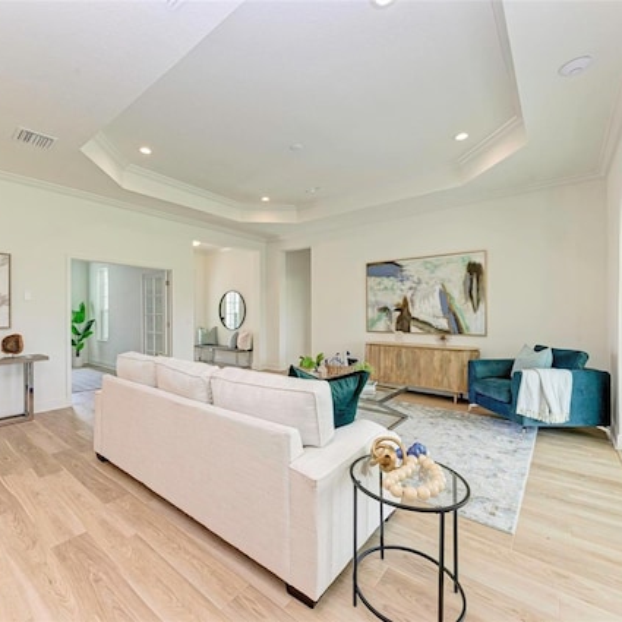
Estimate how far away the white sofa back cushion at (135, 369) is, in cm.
261.4
